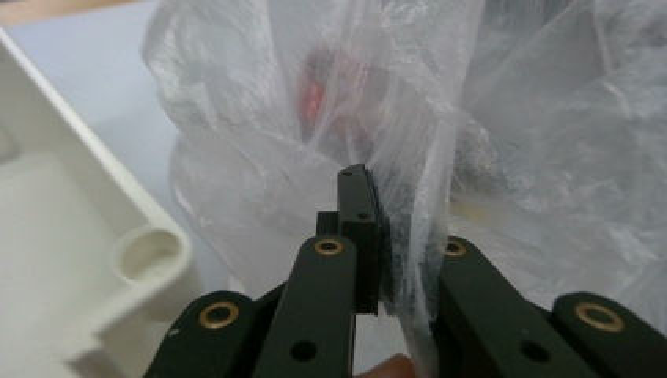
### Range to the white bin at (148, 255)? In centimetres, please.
9.2 centimetres

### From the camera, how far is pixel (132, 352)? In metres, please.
0.088 metres

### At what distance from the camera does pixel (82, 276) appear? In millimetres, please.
161 millimetres

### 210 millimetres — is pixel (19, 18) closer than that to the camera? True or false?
false

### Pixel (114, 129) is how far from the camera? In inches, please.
8.9 inches

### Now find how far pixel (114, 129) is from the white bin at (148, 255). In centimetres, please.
17.5 centimetres

